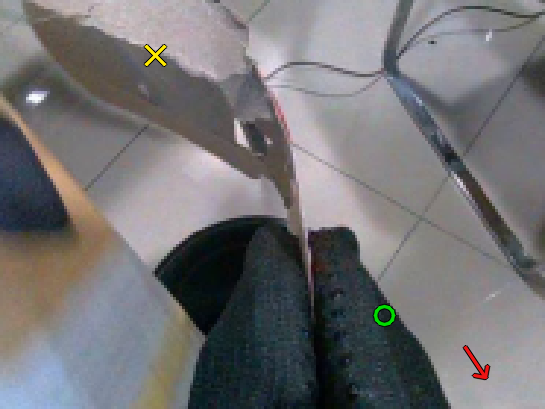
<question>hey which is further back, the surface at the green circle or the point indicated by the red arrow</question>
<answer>The farther one is the point indicated by the red arrow.</answer>
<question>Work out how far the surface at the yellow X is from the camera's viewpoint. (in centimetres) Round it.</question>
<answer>The camera is 10 centimeters from the surface at the yellow X.</answer>
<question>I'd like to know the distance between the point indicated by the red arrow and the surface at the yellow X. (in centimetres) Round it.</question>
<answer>approx 69 centimeters</answer>
